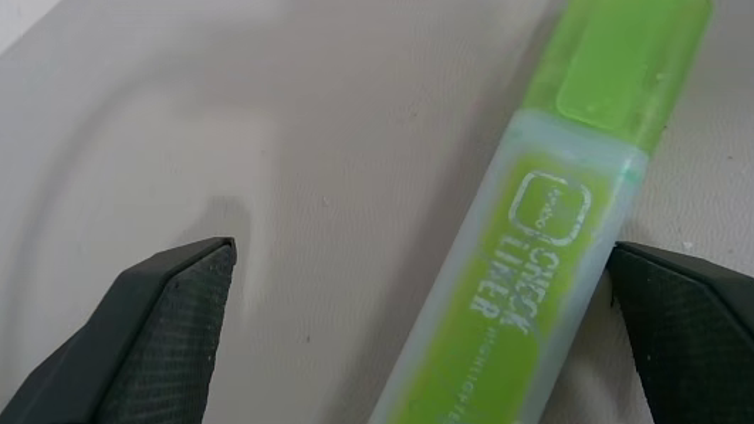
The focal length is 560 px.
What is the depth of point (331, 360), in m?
0.11
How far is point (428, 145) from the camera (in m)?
0.12
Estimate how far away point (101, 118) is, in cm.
14.1
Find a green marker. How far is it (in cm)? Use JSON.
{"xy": [543, 261], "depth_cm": 8.8}
